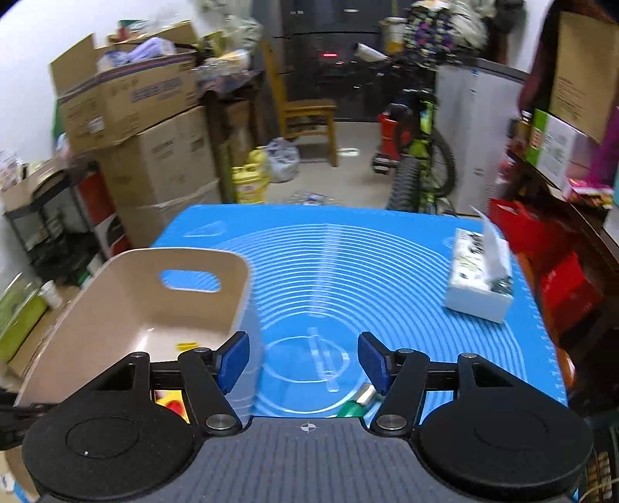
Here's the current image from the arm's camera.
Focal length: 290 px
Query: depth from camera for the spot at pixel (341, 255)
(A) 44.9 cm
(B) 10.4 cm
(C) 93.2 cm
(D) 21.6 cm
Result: A
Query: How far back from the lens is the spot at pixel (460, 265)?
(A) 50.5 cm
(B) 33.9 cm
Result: B
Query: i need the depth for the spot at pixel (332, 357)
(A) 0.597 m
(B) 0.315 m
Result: B
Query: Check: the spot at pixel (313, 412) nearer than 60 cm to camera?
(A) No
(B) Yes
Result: B
